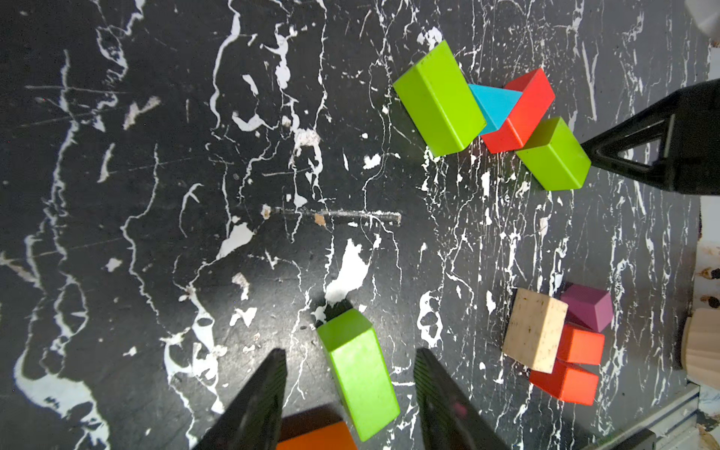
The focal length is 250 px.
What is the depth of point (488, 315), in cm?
22.5
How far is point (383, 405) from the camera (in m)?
0.150
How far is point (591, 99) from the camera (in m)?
0.274
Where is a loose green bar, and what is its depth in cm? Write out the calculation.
Pixel: (357, 374)
Opposite edges: (335, 383), (385, 365)
Span in the image = √((385 - 335)² + (383 - 365)²) = 53 px
Actual span ≈ 3.1 cm
Distance = focal length · actual span / span in the image = 250 · 3.1 / 53 = 14.6 cm
